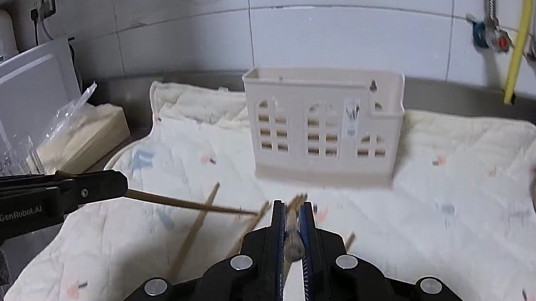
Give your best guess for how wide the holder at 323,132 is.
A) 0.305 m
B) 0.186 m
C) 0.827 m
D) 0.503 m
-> B)
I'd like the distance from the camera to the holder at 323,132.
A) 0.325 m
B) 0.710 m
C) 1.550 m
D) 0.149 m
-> A)
